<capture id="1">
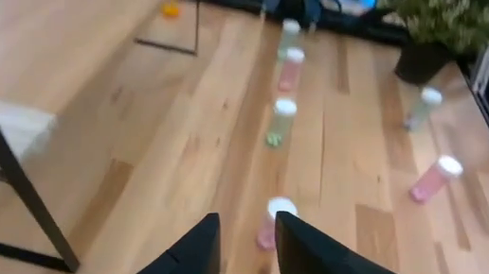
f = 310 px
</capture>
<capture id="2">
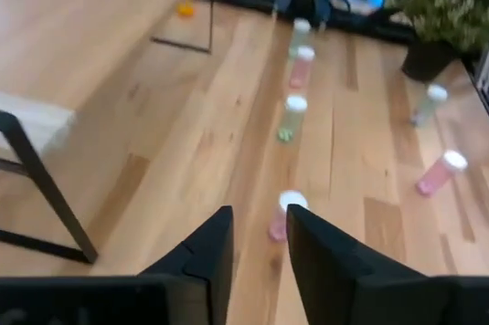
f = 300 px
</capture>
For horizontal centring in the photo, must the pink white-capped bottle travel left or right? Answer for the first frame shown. left
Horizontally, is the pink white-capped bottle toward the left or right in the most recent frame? right
